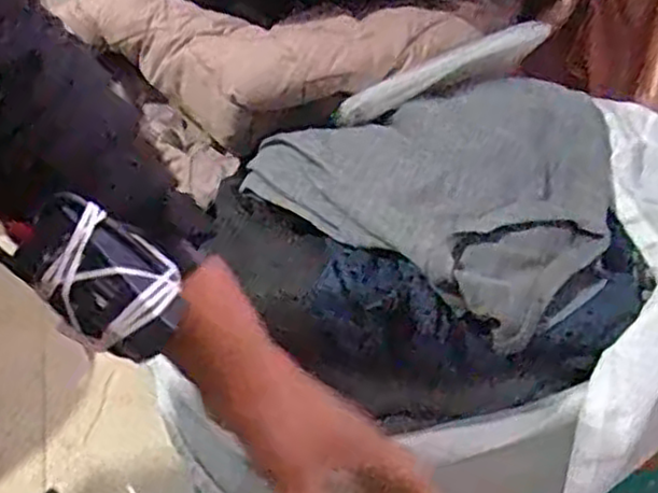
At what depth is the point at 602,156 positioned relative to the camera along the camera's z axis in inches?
25.72

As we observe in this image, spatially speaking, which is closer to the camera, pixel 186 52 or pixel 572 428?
pixel 572 428

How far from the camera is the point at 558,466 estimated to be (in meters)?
0.55

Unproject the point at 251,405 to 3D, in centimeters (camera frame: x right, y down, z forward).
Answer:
(-3.6, 7.3, 36.3)

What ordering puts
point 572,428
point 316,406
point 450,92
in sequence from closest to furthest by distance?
point 316,406 < point 572,428 < point 450,92

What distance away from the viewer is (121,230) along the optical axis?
0.33 meters

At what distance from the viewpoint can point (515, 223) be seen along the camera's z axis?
1.931ft

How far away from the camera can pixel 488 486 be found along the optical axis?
56.0 cm

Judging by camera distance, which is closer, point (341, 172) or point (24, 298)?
point (341, 172)

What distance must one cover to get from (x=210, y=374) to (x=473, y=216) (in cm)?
28.7

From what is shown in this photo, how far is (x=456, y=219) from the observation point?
0.59m

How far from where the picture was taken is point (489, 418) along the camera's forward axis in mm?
572

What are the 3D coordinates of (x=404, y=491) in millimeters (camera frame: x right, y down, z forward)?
(38, 124, 399)

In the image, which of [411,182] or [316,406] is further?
[411,182]

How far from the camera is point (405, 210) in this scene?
1.937 ft

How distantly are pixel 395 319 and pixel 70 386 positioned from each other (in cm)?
70.9

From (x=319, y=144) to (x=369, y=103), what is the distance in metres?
0.06

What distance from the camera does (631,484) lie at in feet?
2.31

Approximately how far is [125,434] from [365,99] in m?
0.65

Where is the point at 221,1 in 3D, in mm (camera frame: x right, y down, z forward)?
(-103, -235, 752)

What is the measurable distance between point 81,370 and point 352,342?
66.0 centimetres

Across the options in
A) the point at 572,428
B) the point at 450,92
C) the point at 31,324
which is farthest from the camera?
the point at 31,324

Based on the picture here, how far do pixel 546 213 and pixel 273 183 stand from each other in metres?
0.22
